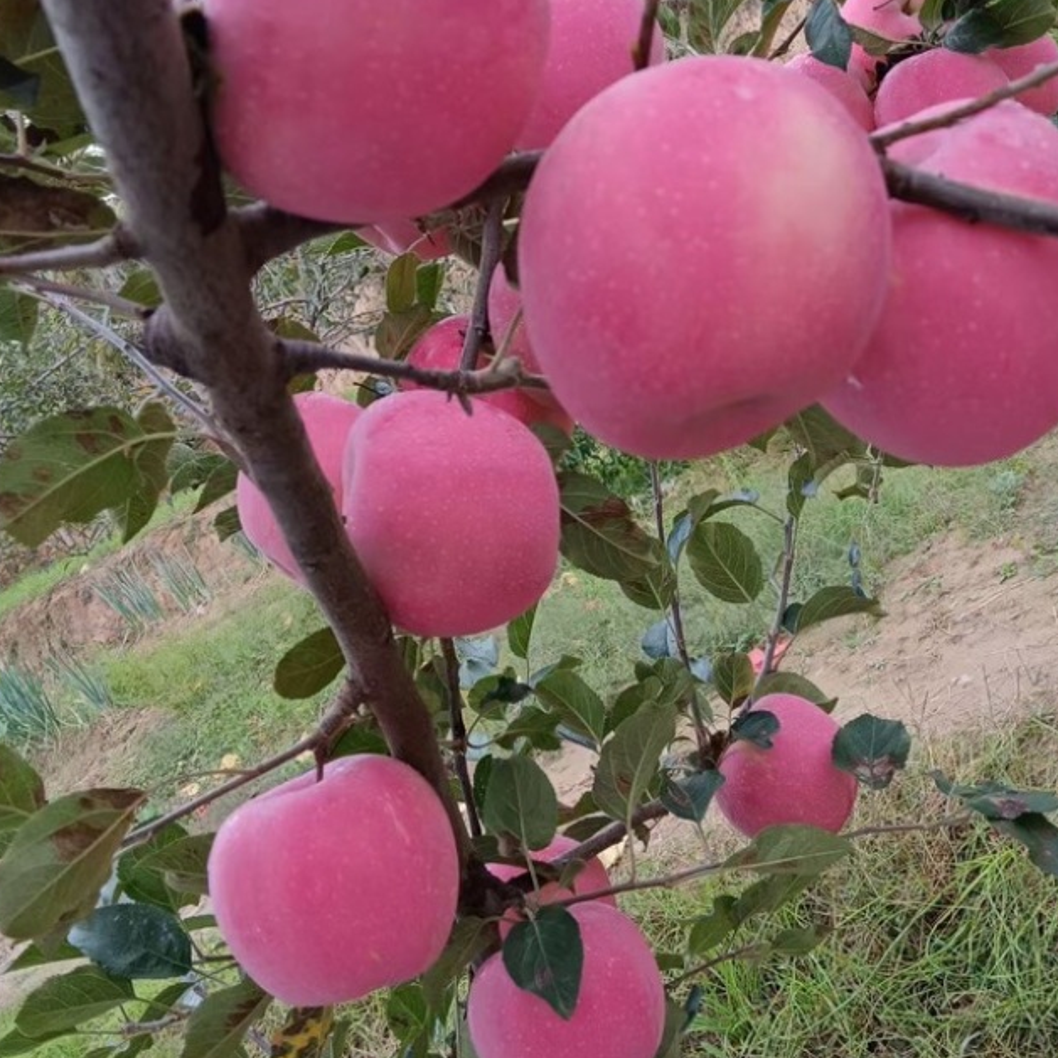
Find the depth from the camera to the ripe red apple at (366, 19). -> 35.3 centimeters
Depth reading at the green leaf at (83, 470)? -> 56.0 centimeters
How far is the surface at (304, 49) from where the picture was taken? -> 35.1 centimeters
